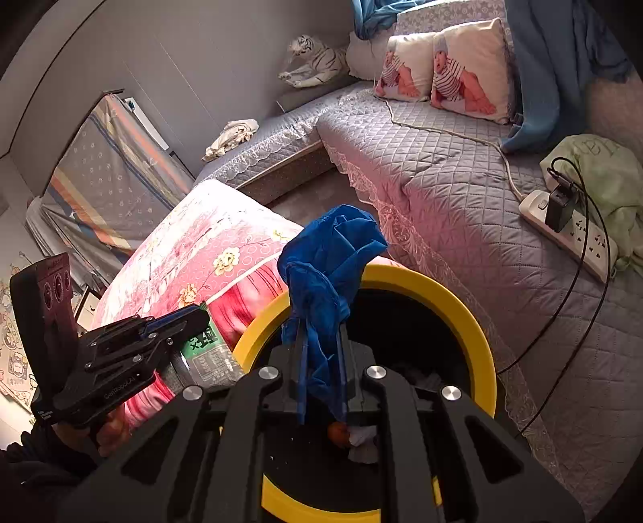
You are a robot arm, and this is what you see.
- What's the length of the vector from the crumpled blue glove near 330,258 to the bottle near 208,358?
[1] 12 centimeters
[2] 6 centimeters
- 1
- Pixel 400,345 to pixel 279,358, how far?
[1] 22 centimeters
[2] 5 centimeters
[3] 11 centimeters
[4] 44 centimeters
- 1
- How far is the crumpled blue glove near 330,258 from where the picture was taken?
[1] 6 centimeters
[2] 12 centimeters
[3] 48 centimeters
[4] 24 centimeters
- 2
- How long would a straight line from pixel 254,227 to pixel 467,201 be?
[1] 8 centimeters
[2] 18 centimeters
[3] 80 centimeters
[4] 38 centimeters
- 4
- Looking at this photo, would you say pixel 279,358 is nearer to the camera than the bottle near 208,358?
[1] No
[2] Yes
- 2
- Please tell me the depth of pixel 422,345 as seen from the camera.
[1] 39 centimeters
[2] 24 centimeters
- 2
